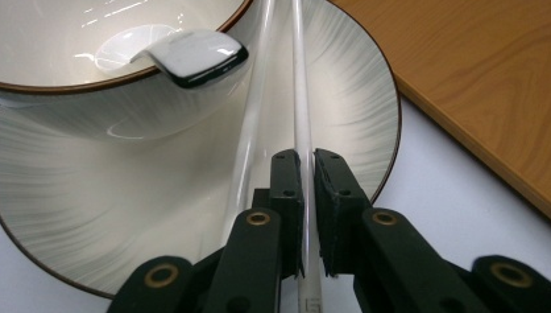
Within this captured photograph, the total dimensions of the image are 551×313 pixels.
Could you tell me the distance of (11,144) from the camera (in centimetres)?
12.3

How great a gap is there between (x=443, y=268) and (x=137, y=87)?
86 mm

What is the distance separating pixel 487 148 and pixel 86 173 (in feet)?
0.620

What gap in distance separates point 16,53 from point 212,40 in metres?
0.102

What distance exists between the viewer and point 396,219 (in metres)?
0.069

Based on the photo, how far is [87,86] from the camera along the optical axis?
77mm

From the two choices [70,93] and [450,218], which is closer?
[70,93]

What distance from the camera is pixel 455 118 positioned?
0.155m

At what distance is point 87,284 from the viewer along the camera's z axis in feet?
0.307

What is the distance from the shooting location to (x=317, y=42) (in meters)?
0.167

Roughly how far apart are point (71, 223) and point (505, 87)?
0.761ft

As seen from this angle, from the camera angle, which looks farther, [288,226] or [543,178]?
[543,178]

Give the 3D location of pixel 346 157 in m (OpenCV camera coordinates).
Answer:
(0.033, 0.001, 0.135)

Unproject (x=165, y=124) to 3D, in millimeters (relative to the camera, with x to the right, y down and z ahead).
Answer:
(-39, -11, 102)

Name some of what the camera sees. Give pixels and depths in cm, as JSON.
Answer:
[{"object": "plate", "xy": [365, 110], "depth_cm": 14.0}]

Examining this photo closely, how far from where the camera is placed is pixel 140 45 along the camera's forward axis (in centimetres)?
14.6

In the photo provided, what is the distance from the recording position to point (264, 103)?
0.513ft

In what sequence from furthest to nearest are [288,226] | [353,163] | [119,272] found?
[353,163] > [119,272] > [288,226]
